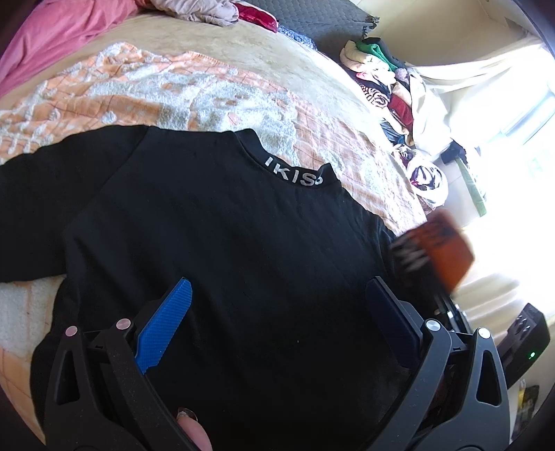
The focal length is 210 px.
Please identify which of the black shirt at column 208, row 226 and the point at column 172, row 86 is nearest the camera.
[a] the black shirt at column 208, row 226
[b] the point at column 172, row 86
[a] the black shirt at column 208, row 226

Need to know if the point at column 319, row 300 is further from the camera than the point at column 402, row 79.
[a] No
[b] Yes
[a] No

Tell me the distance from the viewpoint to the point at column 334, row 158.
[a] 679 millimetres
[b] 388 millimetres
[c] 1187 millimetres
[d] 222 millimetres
[b] 388 millimetres

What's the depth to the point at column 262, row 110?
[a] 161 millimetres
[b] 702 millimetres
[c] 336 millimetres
[c] 336 millimetres

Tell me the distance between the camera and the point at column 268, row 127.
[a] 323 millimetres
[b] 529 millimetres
[a] 323 millimetres

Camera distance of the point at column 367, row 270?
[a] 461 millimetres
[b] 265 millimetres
[b] 265 millimetres

